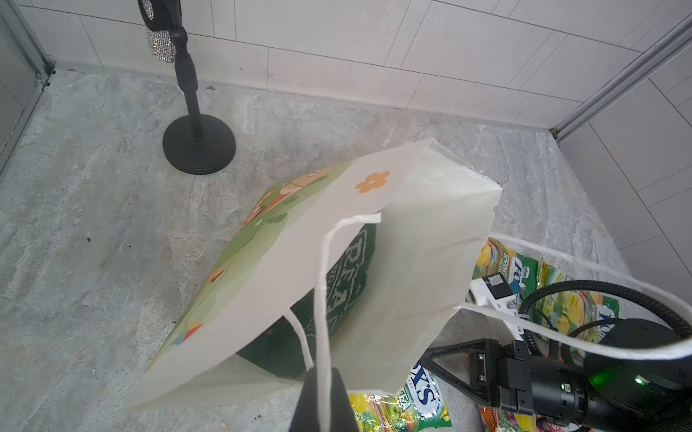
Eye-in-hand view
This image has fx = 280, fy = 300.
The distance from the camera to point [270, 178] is 45 cm.
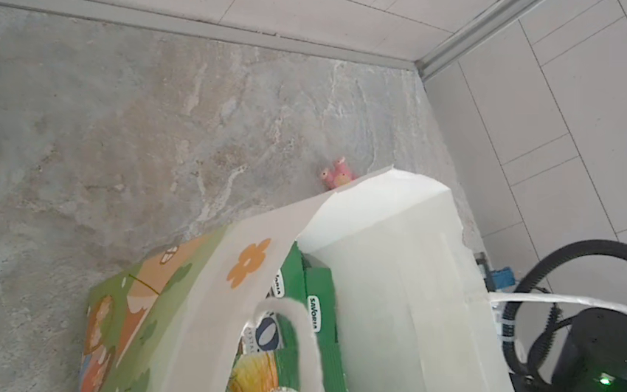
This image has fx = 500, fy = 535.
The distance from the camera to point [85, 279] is 40 cm.
